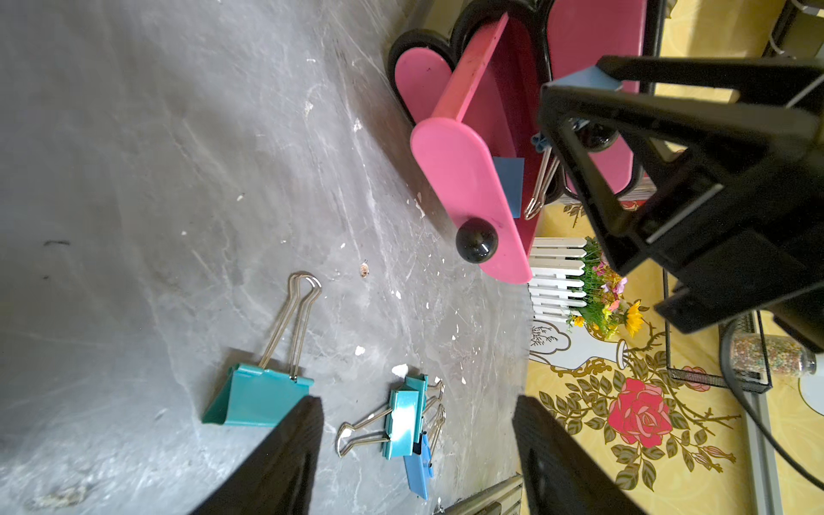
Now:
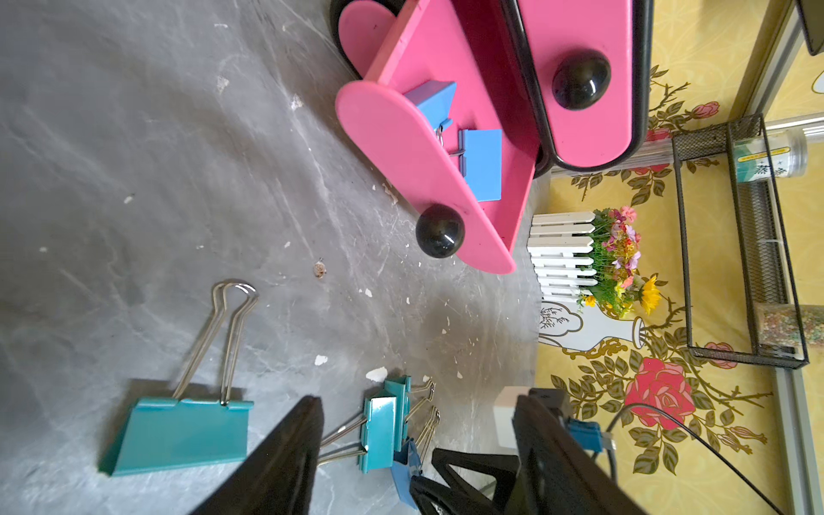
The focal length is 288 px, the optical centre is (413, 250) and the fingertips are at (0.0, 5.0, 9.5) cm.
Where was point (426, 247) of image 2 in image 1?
[465, 254]
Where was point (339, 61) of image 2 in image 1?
[389, 92]
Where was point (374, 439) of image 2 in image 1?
[397, 428]
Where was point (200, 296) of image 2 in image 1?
[280, 283]
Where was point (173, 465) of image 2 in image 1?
[256, 423]
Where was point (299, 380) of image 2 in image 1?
[343, 367]
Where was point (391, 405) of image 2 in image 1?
[413, 398]
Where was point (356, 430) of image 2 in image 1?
[382, 419]
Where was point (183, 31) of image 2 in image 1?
[286, 64]
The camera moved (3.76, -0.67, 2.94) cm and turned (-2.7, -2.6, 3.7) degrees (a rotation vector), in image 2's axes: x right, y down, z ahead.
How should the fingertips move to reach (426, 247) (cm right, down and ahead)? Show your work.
Match in image 1: (465, 254)
Lens distortion: small
Corrected for the turn = (465, 254) rotated by (2.7, 2.6, -3.7) degrees = (478, 237)
Shift in x = 478 - 426 = 52 px
Pixels from centre = 478 - 413 = 65 px
Depth = (focal length × move right - pixels from centre × move ahead) / shift = (288 × 3.76 - 65 × 2.94) / 52 = (1082.88 - 191.1) / 52 = 891.78 / 52 = 17.1 cm
Right of the camera = (x - centre x) × depth / focal length = (426 - 413) × 17.1 / 288 = 0.8 cm
Down from the camera = (y - centre y) × depth / focal length = (247 - 250) × 17.1 / 288 = -0.2 cm
From the fingertips = (right, down, depth) - fingertips = (0.8, -0.2, 17.1) - (0.0, 5.0, 9.5) = (0.8, -5.2, 7.6) cm
Would the fingertips close on that exact spot? no
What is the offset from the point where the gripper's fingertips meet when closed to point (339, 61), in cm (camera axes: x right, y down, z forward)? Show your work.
Match in image 1: (389, 92)
Lens distortion: small
Corrected for the turn = (389, 92) rotated by (2.7, 2.6, -3.7) degrees = (391, 76)
Shift in x = 391 - 339 = 52 px
Pixels from centre = 391 - 413 = -22 px
Depth = (focal length × move right - pixels from centre × move ahead) / shift = (288 × 3.76 - (-22) × 2.94) / 52 = (1082.88 - (-64.68)) / 52 = 1147.56 / 52 = 22.1 cm
Right of the camera ≈ -5.8 cm
Down from the camera ≈ -13.6 cm
From the fingertips = (right, down, depth) - fingertips = (-5.8, -13.6, 22.1) - (0.0, 5.0, 9.5) = (-5.8, -18.6, 12.6) cm
Would the fingertips close on that exact spot? no
